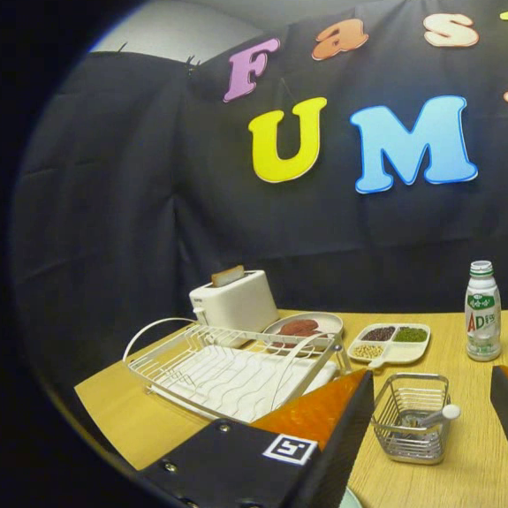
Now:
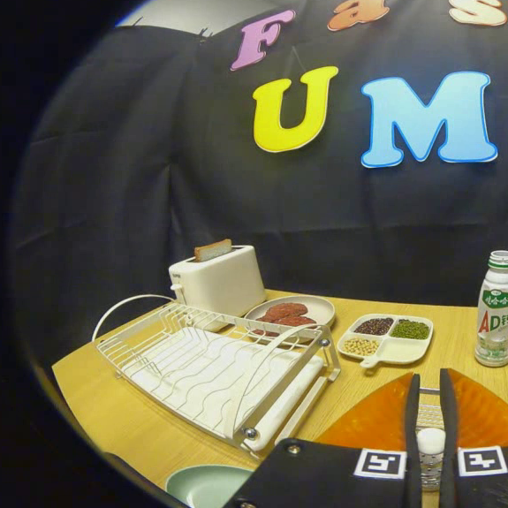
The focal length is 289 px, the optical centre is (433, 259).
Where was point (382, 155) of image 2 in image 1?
[374, 181]
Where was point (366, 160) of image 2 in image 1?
[360, 186]
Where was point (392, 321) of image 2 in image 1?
[394, 328]
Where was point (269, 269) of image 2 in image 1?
[278, 291]
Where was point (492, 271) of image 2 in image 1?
[473, 279]
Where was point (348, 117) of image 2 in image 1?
[340, 145]
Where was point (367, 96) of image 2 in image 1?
[356, 126]
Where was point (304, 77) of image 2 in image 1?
[295, 108]
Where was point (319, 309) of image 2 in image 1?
[328, 323]
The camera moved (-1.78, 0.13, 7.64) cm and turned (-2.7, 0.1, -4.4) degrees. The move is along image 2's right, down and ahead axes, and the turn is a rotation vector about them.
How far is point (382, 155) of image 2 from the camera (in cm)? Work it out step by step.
In image 1: (374, 181)
Lens distortion: too large to triangulate
Estimated depth ≈ 68.1 cm
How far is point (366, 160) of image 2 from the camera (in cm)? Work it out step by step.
In image 1: (360, 186)
Lens distortion: too large to triangulate
Estimated depth ≈ 68.8 cm
